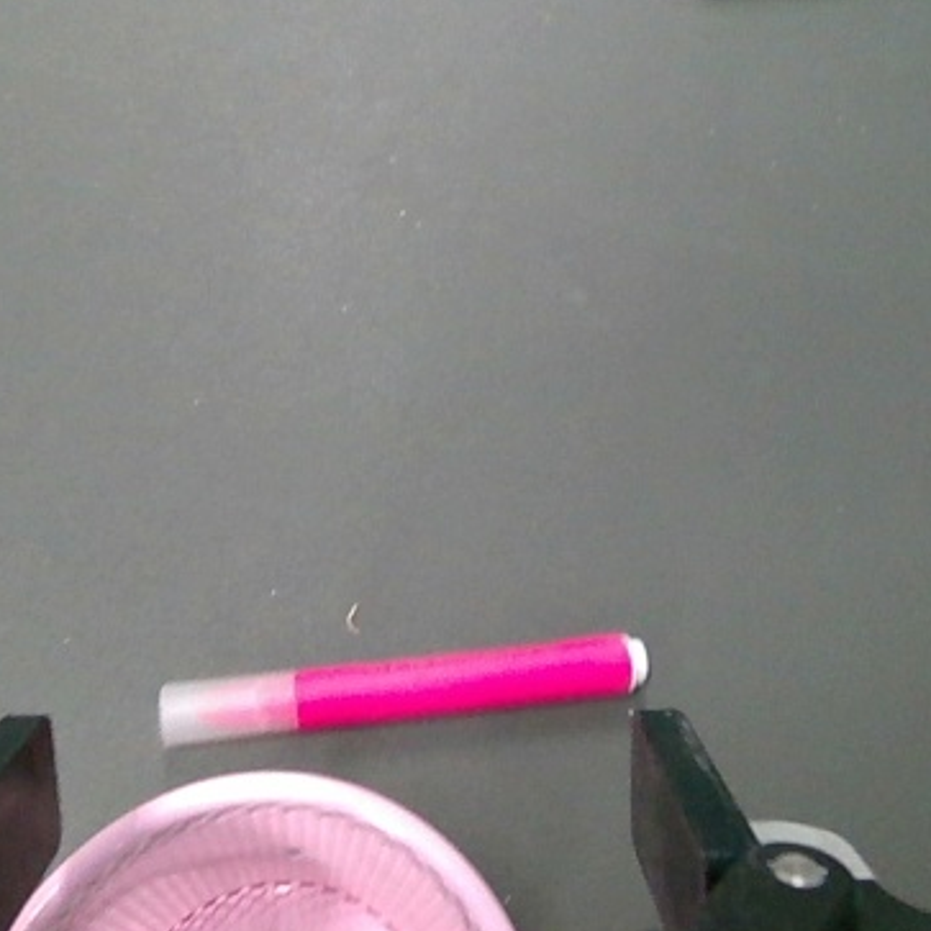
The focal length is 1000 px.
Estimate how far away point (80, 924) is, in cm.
16.7
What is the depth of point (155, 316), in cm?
33.8
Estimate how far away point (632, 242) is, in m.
0.373
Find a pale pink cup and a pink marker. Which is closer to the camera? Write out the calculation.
Pale pink cup: pixel (262, 906), depth ≈ 23.3 cm
Pink marker: pixel (403, 688), depth ≈ 26.9 cm
Depths: 23.3 < 26.9
Closer to the camera: pale pink cup
